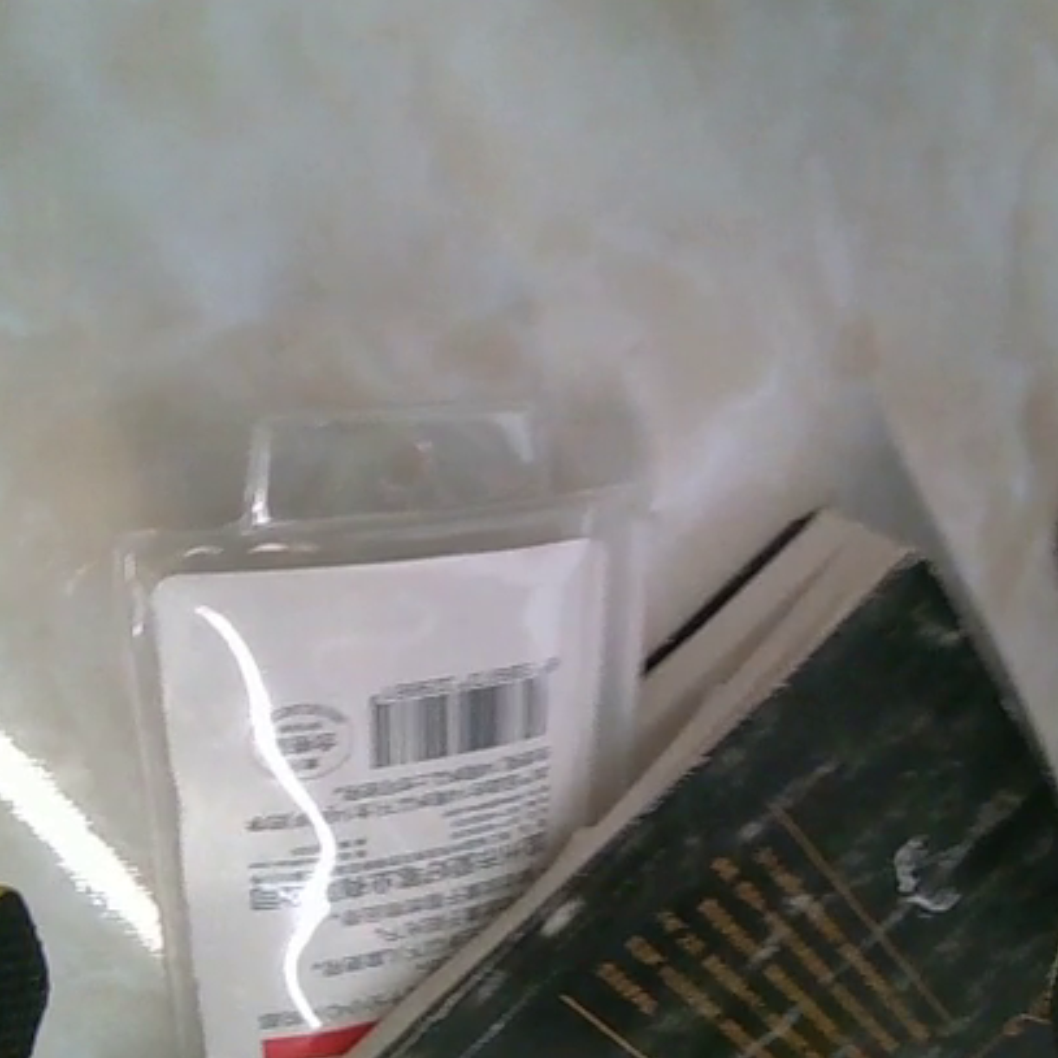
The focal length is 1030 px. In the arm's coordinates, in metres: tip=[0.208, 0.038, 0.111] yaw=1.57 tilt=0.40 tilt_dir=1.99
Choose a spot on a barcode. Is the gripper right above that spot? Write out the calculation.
Barcode: pixel (469, 718)
Spot straight below the gripper: (366, 647)
Gap right in the picture ≈ 0.017 m
Gap up in the picture ≈ -0.016 m
Picture right, in the arm's axes = (cos(yaw), sin(yaw)) = (cos(1.57), sin(1.57)) = (0.001, 1.000)
Picture up, in the arm's axes = (-sin(yaw), cos(yaw)) = (-1.000, 0.001)
Move = gap right * picture right + gap up * picture up = 0.017 * (0.001, 1.000) + (-0.016) * (-1.000, 0.001) = (0.016, 0.017) m
Goal = tip + move = (0.208, 0.038) + (0.016, 0.017) = (0.224, 0.055) m
Distance to move = sqrt(0.016^2 + 0.017^2) = 0.023 m
Lined up (within 0.02 m)? 0.023 >= 0.02, so no
